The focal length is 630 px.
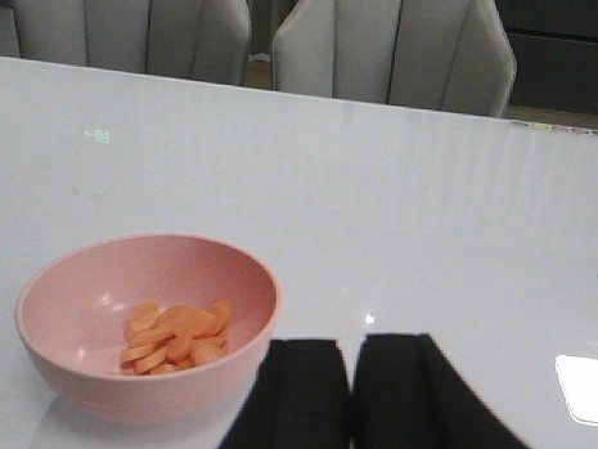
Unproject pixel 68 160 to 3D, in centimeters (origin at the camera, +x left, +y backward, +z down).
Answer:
(22.5, -63.6, -6.3)

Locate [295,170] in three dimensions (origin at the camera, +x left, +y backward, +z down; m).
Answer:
(0.004, -0.662, -0.057)

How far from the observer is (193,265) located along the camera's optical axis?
40.8 cm

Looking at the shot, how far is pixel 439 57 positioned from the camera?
4.094ft

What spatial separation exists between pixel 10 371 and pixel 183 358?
9.5 centimetres

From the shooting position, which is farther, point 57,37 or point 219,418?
point 57,37

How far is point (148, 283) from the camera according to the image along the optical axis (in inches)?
15.88

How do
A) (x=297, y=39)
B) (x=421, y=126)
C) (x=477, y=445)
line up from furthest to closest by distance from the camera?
1. (x=297, y=39)
2. (x=421, y=126)
3. (x=477, y=445)

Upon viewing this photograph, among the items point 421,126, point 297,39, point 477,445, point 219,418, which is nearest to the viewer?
point 477,445

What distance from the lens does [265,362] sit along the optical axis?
110 mm

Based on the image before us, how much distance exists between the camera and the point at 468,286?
1.600ft

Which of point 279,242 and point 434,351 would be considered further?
point 279,242

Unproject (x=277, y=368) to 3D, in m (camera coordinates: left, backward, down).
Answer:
(0.004, -0.107, 0.024)

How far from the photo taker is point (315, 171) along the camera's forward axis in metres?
0.663

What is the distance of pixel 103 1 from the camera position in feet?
4.415

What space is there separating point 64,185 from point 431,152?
40.2cm

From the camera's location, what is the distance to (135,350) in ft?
1.231

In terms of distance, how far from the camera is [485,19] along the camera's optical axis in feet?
3.899

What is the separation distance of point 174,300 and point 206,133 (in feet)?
1.193

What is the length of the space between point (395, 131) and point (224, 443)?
73.3 cm

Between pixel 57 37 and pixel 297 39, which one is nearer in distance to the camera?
pixel 297 39

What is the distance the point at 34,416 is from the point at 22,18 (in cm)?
114.3
